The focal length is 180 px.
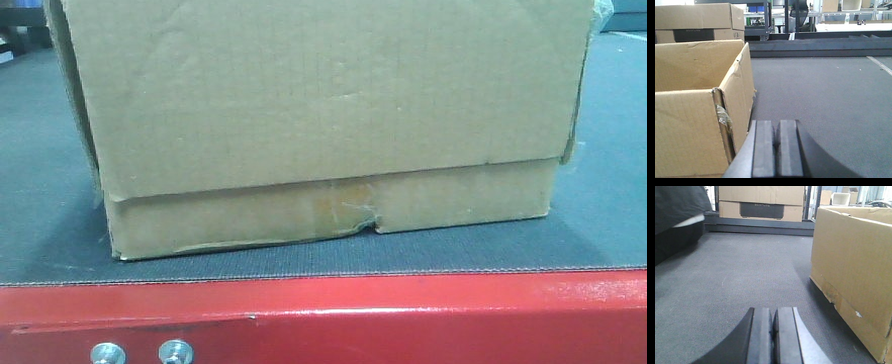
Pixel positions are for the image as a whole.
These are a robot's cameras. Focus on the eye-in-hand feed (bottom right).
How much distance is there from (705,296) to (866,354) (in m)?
0.336

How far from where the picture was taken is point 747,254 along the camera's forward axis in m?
0.731

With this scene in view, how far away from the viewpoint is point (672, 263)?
611 mm

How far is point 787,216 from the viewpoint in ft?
3.684

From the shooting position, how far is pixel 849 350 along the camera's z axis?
0.296m

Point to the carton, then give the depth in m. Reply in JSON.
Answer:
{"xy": [855, 275], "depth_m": 0.313}

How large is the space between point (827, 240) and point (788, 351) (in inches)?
14.78

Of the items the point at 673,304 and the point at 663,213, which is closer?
the point at 673,304

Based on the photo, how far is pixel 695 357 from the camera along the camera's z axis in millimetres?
269

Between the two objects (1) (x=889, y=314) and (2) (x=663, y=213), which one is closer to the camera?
(1) (x=889, y=314)

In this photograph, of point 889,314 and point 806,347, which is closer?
point 806,347

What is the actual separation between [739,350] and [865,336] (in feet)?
0.963

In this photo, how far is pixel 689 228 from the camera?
2.137ft

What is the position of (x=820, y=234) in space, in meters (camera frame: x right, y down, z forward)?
(0.126, -0.079, 0.450)

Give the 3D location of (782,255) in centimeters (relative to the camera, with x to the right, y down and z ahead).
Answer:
(5.5, -4.6, 73.1)

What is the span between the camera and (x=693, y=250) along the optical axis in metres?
0.742

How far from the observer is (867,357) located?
11.17 inches

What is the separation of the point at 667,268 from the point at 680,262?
57 mm
